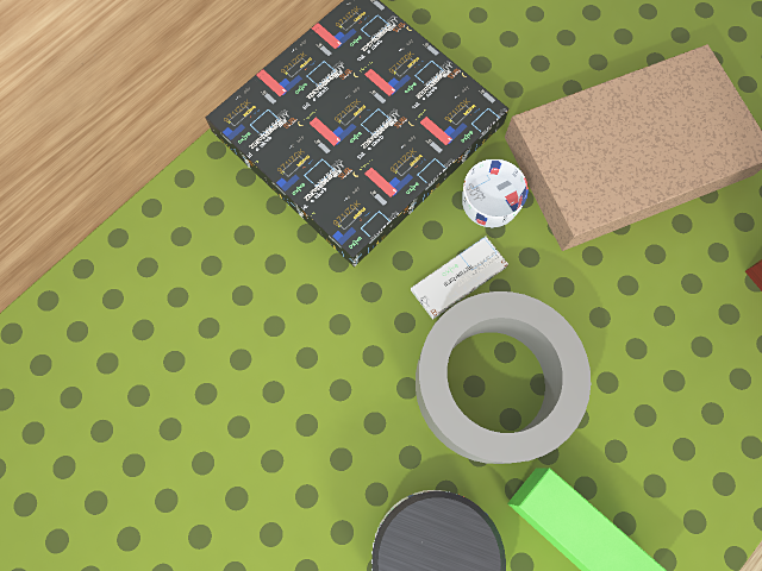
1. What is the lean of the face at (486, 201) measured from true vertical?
90 deg
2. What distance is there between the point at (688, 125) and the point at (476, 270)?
19.4 centimetres
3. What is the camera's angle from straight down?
16 deg
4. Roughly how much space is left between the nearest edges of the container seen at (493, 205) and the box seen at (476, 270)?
1.0 centimetres
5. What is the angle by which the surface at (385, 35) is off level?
0 deg
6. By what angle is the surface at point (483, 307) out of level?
0 deg
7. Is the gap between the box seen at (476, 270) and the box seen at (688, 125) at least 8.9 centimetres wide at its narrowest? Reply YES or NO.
NO
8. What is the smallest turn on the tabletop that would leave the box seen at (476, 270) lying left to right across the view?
36 deg
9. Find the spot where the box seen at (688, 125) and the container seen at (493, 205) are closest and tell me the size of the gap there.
0.9 centimetres
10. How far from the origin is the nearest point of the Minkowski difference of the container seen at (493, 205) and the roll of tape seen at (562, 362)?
6.3 centimetres
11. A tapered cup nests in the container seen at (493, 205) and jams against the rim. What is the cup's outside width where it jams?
4.6 centimetres
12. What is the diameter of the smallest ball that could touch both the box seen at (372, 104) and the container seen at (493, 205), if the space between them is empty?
1.3 centimetres
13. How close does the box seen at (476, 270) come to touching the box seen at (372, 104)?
4.3 centimetres
